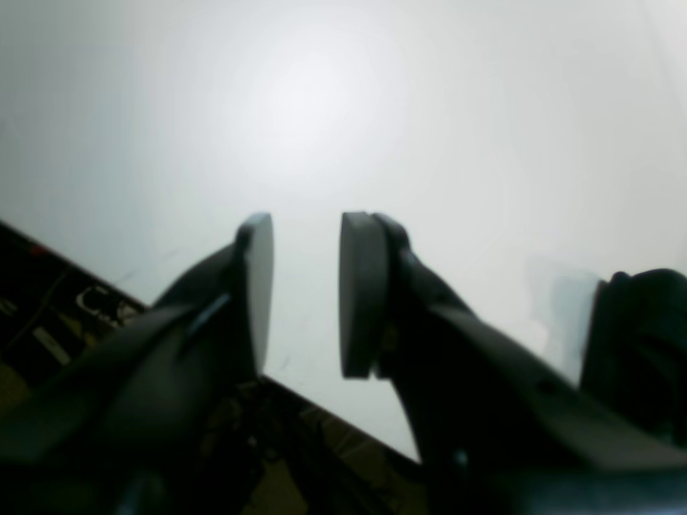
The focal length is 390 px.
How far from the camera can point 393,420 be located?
22.0cm

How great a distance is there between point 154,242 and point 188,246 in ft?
0.051

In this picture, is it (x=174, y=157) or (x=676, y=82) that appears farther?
(x=676, y=82)

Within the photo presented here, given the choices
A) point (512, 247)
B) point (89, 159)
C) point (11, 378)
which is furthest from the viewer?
point (11, 378)

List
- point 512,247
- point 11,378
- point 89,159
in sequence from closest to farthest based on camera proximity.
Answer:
point 89,159 < point 512,247 < point 11,378

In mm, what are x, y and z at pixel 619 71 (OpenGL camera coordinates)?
(214, 145, -320)

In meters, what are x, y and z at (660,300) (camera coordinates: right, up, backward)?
(0.225, -0.031, -0.293)

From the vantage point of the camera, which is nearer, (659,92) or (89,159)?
(89,159)

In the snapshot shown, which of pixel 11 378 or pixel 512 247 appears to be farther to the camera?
pixel 11 378

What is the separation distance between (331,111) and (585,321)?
0.232m

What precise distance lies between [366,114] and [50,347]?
80.1 cm

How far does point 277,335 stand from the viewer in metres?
0.196

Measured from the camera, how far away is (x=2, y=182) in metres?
0.154

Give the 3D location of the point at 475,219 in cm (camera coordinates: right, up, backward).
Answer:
(8.2, 2.4, -25.3)

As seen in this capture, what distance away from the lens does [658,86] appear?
0.341 m

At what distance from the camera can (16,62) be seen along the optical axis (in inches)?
6.24

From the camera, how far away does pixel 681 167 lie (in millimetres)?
353

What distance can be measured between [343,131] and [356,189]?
32mm

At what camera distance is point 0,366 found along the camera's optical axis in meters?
0.678

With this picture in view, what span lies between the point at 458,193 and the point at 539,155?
76 millimetres

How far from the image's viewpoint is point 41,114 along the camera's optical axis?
0.161 m

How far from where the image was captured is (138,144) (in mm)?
176

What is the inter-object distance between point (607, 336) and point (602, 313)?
0.017 m
